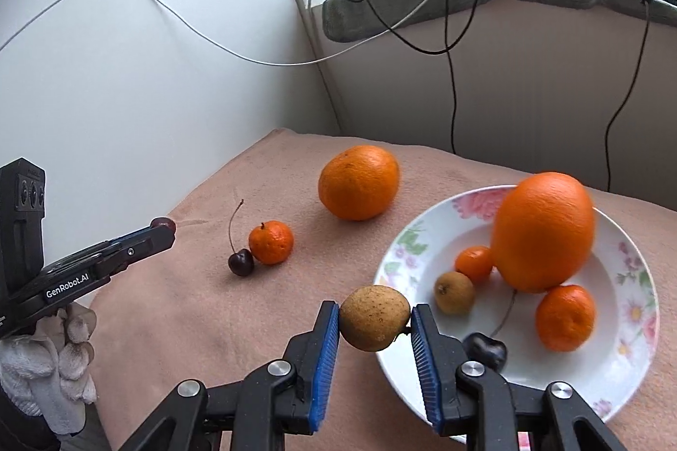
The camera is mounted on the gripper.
When rendering a z-buffer whose values increase with distance from the camera, which has the smaller value, the dark cherry at column 487, row 350 or the stemmed cherry at column 240, row 262?
1: the stemmed cherry
2: the dark cherry
Answer: 2
With only leftward moves allowed in the camera's view, which of the brown longan or the stemmed cherry at column 240, row 262 should be moved to close the gap between them?
1: the stemmed cherry
2: the brown longan
Answer: 2
If you numbered the brown longan and the small mandarin at column 271, row 242 from right to left, which would get number 1: the brown longan or the small mandarin at column 271, row 242?
1: the brown longan
2: the small mandarin
Answer: 1
Flicking between left and right images of a stereo camera here, which would appear to jump more: the brown longan or the small mandarin at column 271, row 242?
1: the small mandarin
2: the brown longan
Answer: 2
If the camera faces along -z, as in OpenGL, which would have the larger z coordinate, the brown longan or the stemmed cherry at column 240, row 262?
1: the brown longan
2: the stemmed cherry
Answer: 1
If you read the photo like a line of Hebrew text, does the dark cherry at column 487, row 350 come after or before the middle?
1: after
2: before
Answer: 2
